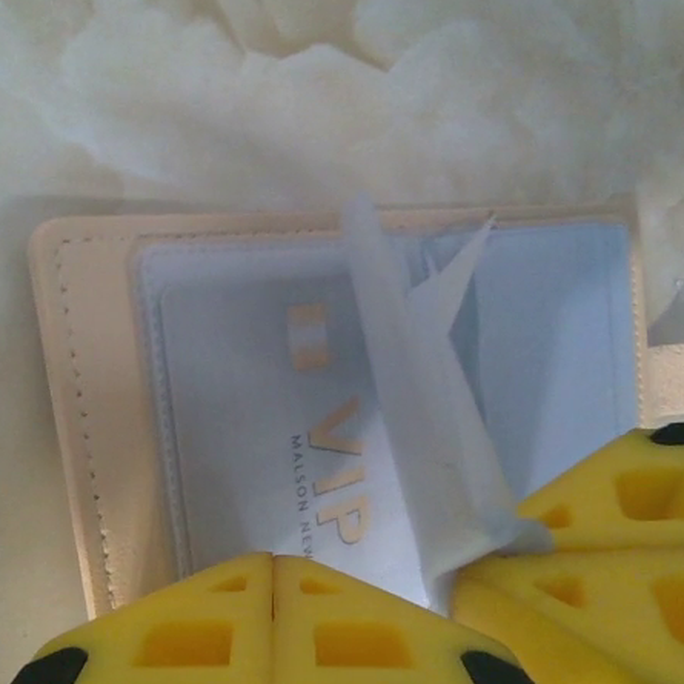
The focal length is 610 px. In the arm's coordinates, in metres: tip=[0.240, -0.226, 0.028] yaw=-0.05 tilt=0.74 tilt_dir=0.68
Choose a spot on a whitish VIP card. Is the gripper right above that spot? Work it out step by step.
Whitish VIP card: at (248, 408)
Going straight down, the gripper lands at: (231, 565)
Gap right in the picture ≈ 0.003 m
Gap up in the picture ≈ 0.027 m
Picture right, in the arm's axes = (cos(yaw), sin(yaw)) = (cos(-0.05), sin(-0.05)) = (0.999, -0.050)
Picture up, in the arm's axes = (-sin(yaw), cos(yaw)) = (0.050, 0.999)
Move = gap right · picture right + gap up · picture up = 0.003 · (0.999, -0.050) + 0.027 · (0.050, 0.999) = (0.004, 0.027) m
New position = tip + move = (0.240, -0.226) + (0.004, 0.027) = (0.244, -0.199) m
Distance to move = √(0.004² + 0.027²) = 0.027 m
Lined up (within 0.02 m)? 0.027 ≥ 0.02, so no
